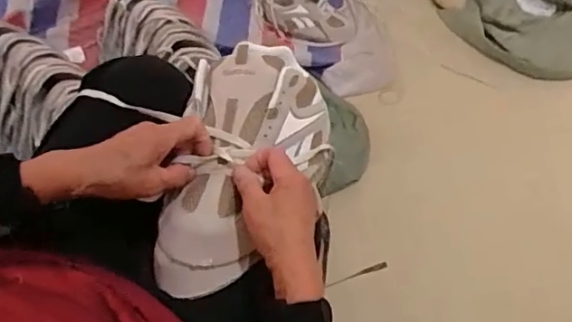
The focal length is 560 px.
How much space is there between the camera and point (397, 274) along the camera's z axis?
1.016 metres

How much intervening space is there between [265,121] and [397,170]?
674mm

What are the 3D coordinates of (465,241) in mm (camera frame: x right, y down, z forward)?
(332, 148, 1031)

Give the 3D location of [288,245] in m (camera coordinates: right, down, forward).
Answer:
(0.002, 0.070, 0.464)

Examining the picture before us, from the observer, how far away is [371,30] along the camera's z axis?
145.8 centimetres

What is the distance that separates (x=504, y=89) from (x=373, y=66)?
31.1cm

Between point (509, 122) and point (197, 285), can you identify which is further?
point (509, 122)

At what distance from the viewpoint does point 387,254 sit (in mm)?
1053

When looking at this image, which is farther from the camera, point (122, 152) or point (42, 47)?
point (42, 47)

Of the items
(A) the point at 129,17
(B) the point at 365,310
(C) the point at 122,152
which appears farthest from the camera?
(A) the point at 129,17

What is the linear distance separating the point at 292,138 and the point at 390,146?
0.693m

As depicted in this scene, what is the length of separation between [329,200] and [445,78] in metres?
0.431

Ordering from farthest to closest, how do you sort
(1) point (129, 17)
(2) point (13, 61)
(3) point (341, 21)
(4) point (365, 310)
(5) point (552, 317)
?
(3) point (341, 21) > (1) point (129, 17) > (2) point (13, 61) > (4) point (365, 310) > (5) point (552, 317)

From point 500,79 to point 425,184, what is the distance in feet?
1.263

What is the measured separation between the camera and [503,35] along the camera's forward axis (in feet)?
4.662

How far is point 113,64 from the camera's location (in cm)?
67.8

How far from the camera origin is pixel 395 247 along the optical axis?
3.486 ft

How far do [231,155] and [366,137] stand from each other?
0.658 meters

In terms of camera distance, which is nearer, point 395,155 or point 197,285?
point 197,285

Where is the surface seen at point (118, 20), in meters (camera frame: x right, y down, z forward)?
(-0.390, -0.327, 1.294)

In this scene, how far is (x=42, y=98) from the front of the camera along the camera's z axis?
107.9 centimetres

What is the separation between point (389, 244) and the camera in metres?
1.071

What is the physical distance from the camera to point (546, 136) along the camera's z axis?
45.18 inches
